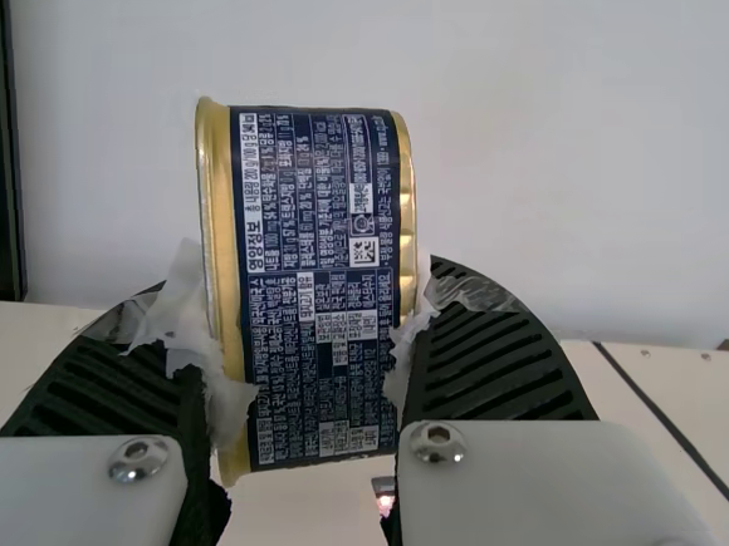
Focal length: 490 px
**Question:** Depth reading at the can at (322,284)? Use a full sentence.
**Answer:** Measured from the camera, the can at (322,284) is 4.1 inches away.

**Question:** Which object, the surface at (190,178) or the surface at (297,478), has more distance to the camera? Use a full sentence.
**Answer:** Between the surface at (190,178) and the surface at (297,478), the greater distance from the camera belongs to the surface at (190,178).

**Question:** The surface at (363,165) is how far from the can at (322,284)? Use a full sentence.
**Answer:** Measured point to point, the can at (322,284) and the surface at (363,165) are 1.1 inches apart.

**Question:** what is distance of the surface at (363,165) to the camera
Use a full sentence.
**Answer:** In this image, the depth of the surface at (363,165) is roughly 4.1 inches.

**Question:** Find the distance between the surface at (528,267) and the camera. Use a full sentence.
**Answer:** The z-distance from the camera to the surface at (528,267) is 25.8 inches.

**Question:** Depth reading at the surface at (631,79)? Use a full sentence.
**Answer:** The camera is separated from the surface at (631,79) by 20.9 inches.

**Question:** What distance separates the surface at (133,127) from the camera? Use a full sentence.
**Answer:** In this image, the depth of the surface at (133,127) is roughly 17.7 inches.

